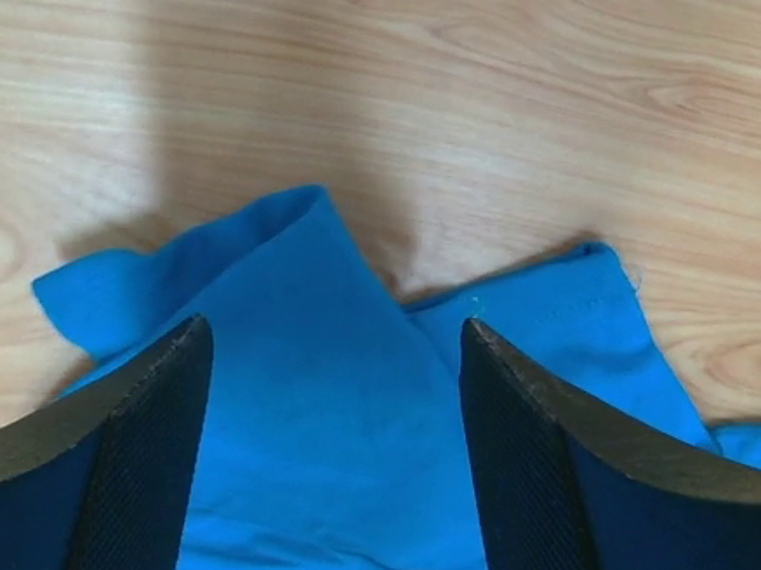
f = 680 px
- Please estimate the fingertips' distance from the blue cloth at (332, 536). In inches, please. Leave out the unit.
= 3.0
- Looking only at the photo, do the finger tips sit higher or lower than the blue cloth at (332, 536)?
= higher
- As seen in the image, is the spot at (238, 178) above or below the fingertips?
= above
